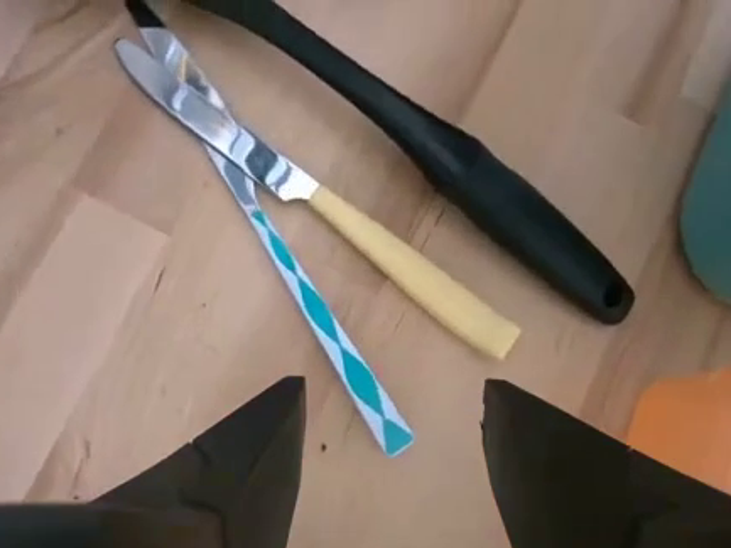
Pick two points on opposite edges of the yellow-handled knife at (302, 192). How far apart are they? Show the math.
Real span ≈ 21.4 cm
Opposite edges: (116, 53), (509, 347)
Span in the image = √((509 − 116)² + (347 − 53)²) = 491 px
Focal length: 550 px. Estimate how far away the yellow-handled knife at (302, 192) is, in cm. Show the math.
Distance from the camera = focal length × real span / span in the image = 550 × 21.4 / 491 = 24.0 cm
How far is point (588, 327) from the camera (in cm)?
26.1
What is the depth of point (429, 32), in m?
0.259
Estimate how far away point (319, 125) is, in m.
0.248
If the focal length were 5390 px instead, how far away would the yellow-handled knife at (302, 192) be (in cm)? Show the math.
Distance from the camera = focal length × real span / span in the image = 5390 × 21.4 / 491 = 234.9 cm
